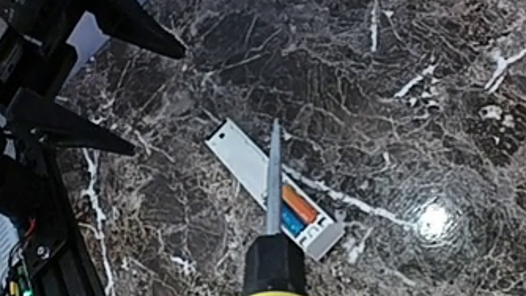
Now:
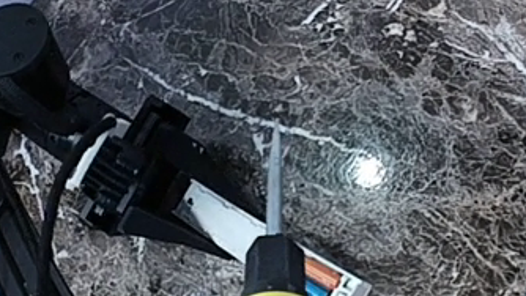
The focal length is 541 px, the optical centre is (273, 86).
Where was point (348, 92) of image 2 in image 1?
[439, 176]
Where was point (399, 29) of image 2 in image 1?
[497, 112]
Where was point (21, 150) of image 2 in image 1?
[89, 191]
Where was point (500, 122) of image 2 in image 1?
out of view
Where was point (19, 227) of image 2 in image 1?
[80, 271]
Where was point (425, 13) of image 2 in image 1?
out of view
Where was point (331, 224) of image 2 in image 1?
out of view
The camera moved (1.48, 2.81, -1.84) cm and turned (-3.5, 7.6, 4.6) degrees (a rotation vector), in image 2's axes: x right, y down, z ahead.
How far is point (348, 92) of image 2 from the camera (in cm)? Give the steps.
Match in image 1: (439, 176)
Lens distortion: too large to triangulate
Depth: about 38.6 cm
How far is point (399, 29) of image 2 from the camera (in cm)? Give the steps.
Match in image 1: (497, 112)
Lens distortion: too large to triangulate
Depth: about 39.2 cm
